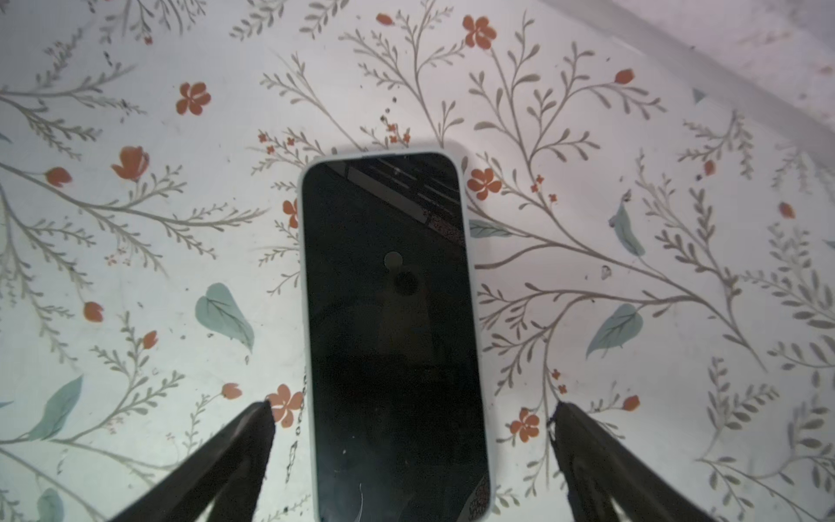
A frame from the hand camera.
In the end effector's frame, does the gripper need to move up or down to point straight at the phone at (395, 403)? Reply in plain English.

For pointing at the phone at (395, 403), the required vertical shift in the gripper's frame is down.

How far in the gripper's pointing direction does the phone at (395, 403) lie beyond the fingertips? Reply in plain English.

For the fingertips to be even with the phone at (395, 403), the arm must advance 2.4 cm.

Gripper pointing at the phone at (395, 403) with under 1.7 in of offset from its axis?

yes

